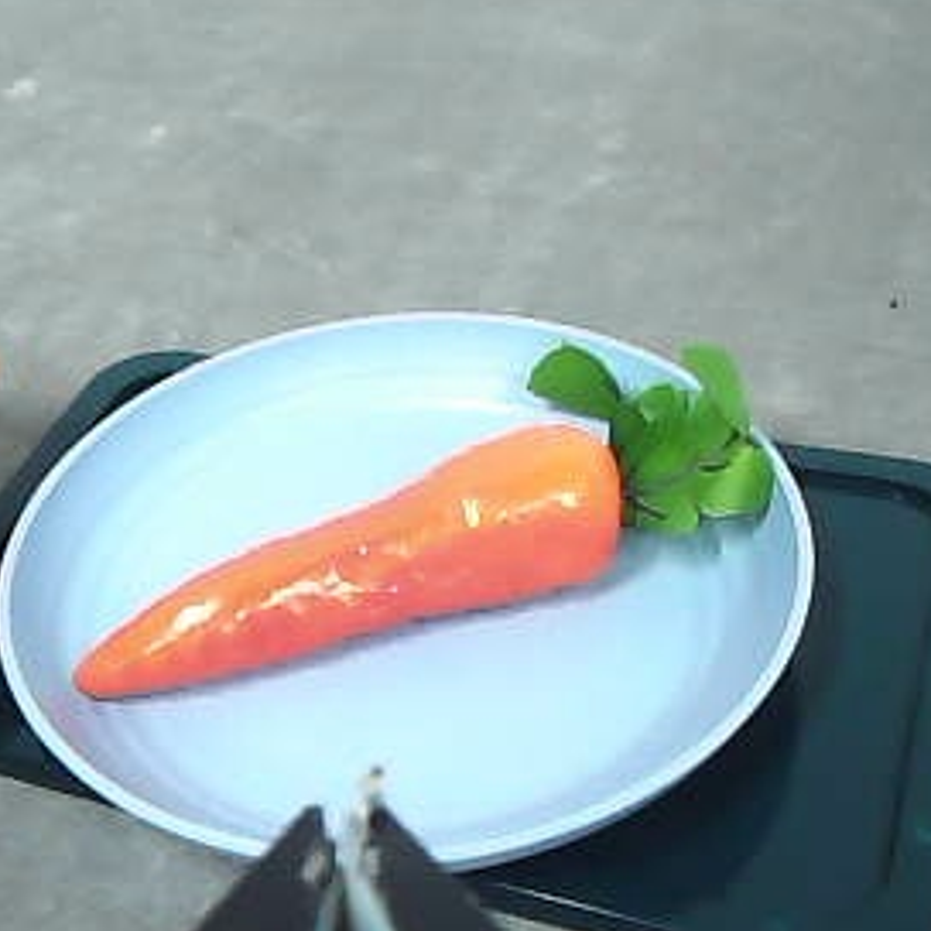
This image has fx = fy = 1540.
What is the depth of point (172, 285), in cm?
53.7
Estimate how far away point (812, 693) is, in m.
0.363
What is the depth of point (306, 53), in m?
0.661
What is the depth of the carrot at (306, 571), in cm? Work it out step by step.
Actual span ≈ 12.3 cm
Edge pixels: (127, 621), (622, 486)
Apparent span = √((622 - 127)² + (621 - 486)²) = 513 px
Depth = focal length · actual span / apparent span = 1540 · 12.3 / 513 = 36.9 cm
